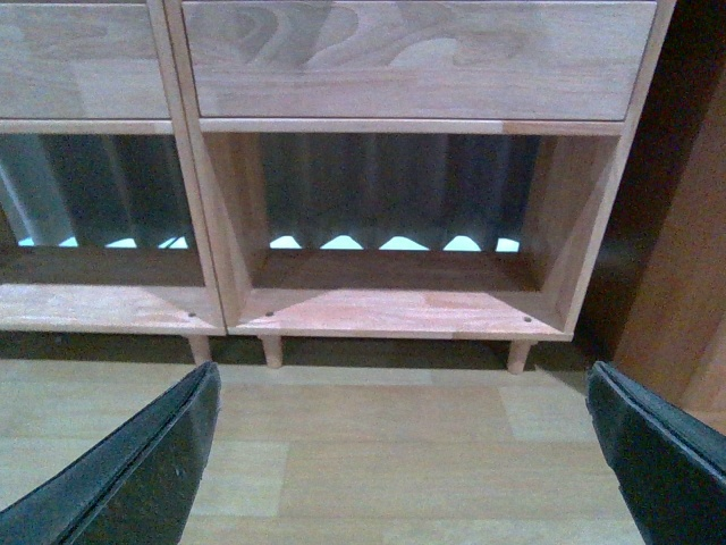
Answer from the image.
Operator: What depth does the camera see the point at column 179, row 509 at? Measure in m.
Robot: 0.084 m
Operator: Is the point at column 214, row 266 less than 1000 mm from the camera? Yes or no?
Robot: Yes
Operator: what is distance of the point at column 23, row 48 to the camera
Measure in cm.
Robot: 54.1 cm
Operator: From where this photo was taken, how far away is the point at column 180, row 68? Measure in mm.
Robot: 546 mm
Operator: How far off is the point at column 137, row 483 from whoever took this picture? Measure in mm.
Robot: 71 mm
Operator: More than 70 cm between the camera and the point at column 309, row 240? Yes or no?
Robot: Yes
